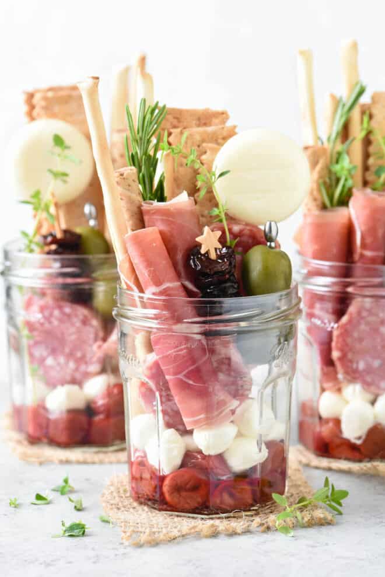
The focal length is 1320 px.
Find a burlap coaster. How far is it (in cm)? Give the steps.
Location: (185, 527)
Endpoints: (111, 520), (325, 509)
Span in pixels = √((325 − 111)² + (520 − 509)²) = 214 px
True span ≈ 10.3 cm
Depth = focal length × true span / span in pixels = 1320 × 10.3 / 214 = 63.5 cm
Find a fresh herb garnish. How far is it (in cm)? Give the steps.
Location: (339, 154)
Endpoints: (331, 207), (357, 82)
Span in pixels = √((357 − 331)² + (207 − 82)²) = 128 px
True span ≈ 7.1 cm
Depth = focal length × true span / span in pixels = 1320 × 7.1 / 128 = 73.2 cm
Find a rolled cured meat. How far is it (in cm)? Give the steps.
Location: (174, 344)
Endpoints: (139, 230), (211, 425)
Span in pixels = √((211 − 139)² + (425 − 230)²) = 208 px
True span ≈ 9.8 cm
Depth = focal length × true span / span in pixels = 1320 × 9.8 / 208 = 62.2 cm
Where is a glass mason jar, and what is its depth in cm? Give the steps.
Location: (207, 397)
Endpoints: (203, 514), (209, 299)
Span in pixels = √((209 − 203)² + (514 − 299)²) = 215 px
True span ≈ 10.4 cm
Depth = focal length × true span / span in pixels = 1320 × 10.4 / 215 = 63.9 cm
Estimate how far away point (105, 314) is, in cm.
74.5
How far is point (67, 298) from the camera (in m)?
0.744
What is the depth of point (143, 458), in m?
0.655
